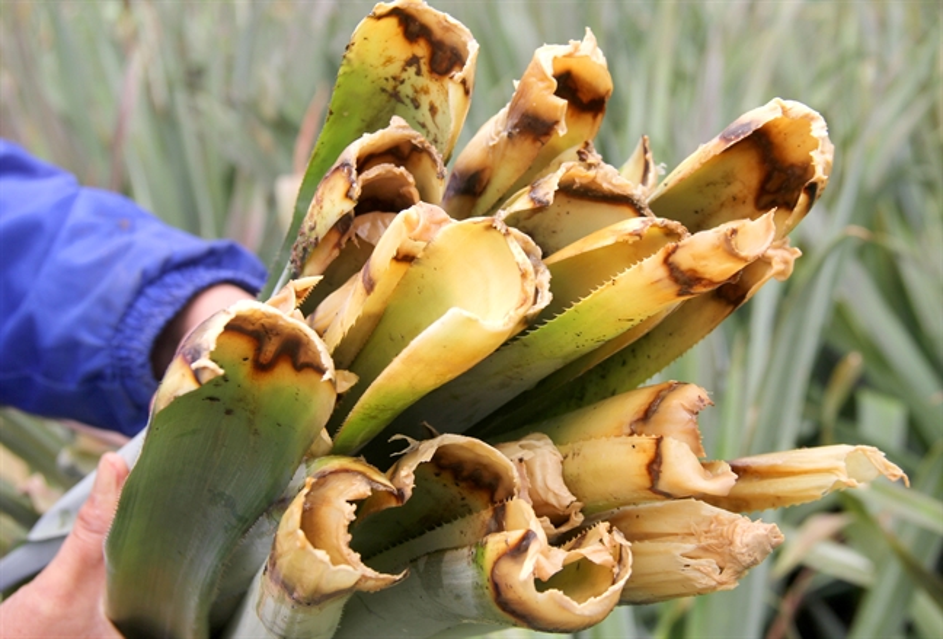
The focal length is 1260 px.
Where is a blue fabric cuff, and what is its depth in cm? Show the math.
Location: (154, 322)
Edge pixels: (121, 428), (205, 267)
Size in the image = sqrt((205 - 121)**2 + (428 - 267)**2) = 182 px
Actual size ~ 9.5 cm
Distance from the camera = focal length * actual size / size in the image = 1260 * 9.5 / 182 = 65.8 cm
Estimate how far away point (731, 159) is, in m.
0.385
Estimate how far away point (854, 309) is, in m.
0.816
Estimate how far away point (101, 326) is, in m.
0.654
